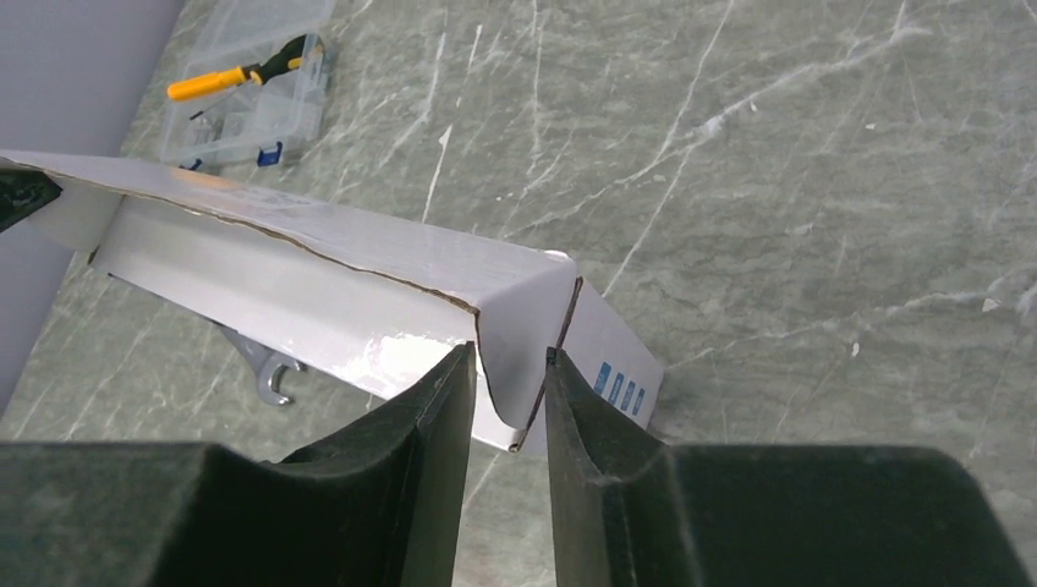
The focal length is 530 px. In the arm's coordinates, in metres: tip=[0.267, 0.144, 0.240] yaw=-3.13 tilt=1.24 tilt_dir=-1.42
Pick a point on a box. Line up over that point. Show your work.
Box: pixel (351, 286)
Where the gripper would land: (507, 357)
Gap right in the image ≈ -0.070 m
Gap up in the image ≈ 0.035 m
Image right, in the arm's axes = (cos(yaw), sin(yaw)) = (cos(-3.13), sin(-3.13)) = (-1.000, -0.012)
Image up, in the arm's axes = (-sin(yaw), cos(yaw)) = (0.012, -1.000)
Move = gap right * image right + gap up * image up = -0.070 * (-1.000, -0.012) + 0.035 * (0.012, -1.000) = (0.070, -0.034) m
Target = tip + move = (0.267, 0.144) + (0.070, -0.034) = (0.337, 0.110) m
Length of the move = sqrt(0.070^2 + (-0.034)^2) = 0.078 m
Lined up already (within 0.02 m)? 0.078 >= 0.02, so no
